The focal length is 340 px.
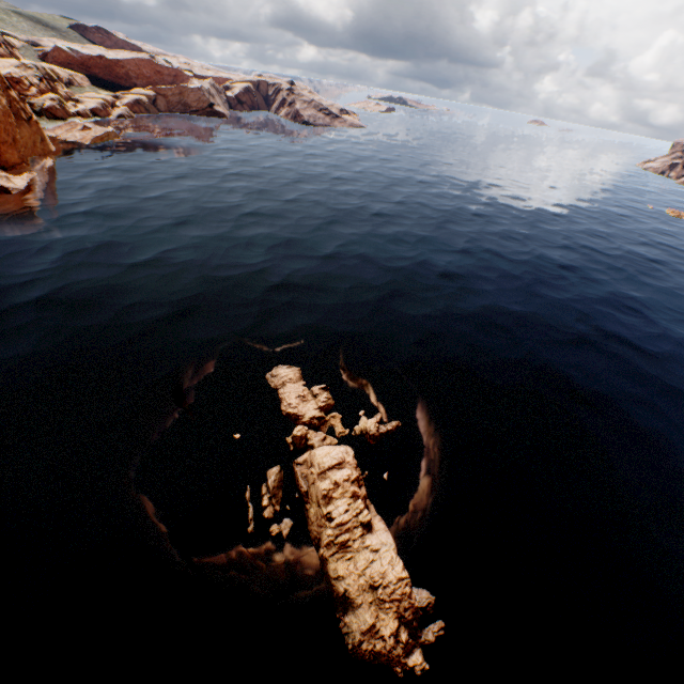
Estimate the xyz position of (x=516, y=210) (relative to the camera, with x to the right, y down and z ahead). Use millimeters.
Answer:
(34776, -26268, 68062)

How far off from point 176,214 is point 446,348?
127ft

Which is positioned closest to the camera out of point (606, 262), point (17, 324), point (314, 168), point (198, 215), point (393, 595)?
point (393, 595)

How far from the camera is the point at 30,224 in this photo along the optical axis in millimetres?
37844

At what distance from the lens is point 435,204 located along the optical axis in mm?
63781

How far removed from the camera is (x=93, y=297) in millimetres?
29203

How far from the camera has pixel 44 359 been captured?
76.2 ft

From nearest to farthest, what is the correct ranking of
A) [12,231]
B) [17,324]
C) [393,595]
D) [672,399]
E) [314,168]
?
[393,595]
[17,324]
[672,399]
[12,231]
[314,168]

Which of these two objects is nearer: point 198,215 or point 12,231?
point 12,231

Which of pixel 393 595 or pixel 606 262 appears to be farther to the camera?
pixel 606 262

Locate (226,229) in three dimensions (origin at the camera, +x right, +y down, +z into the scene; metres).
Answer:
(-14.75, -14.34, 43.50)

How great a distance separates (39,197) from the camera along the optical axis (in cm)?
4381

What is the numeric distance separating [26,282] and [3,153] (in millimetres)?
35658

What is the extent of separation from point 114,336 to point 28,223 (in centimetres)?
2481

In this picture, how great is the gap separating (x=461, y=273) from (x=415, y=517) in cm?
3182

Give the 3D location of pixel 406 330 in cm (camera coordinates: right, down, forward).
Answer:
(591, -103, 3127)

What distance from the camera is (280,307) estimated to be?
31.6 m

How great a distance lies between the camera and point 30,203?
41969 mm

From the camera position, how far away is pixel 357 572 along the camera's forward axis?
14.8m

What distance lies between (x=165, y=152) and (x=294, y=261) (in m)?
50.9

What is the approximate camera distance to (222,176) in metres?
60.5

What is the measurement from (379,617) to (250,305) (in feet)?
81.1
